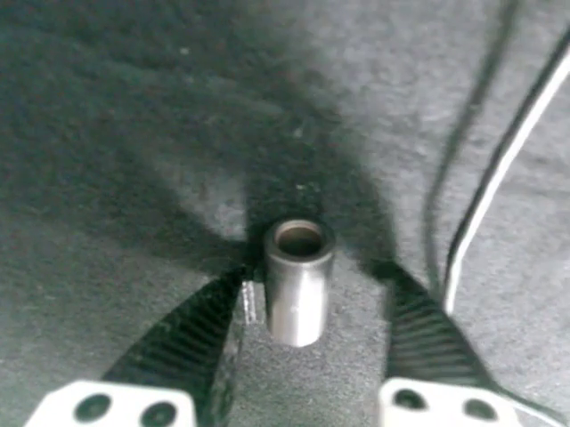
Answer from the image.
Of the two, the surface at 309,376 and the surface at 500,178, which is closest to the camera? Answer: The surface at 500,178
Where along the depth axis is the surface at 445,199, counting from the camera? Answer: 4.6 inches
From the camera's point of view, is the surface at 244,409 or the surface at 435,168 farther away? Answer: The surface at 244,409
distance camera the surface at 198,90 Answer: 3.9 inches
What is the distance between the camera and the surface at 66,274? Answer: 5.7 inches
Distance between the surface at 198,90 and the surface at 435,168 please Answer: 2.6 inches
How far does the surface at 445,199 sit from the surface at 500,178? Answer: 0.6 inches
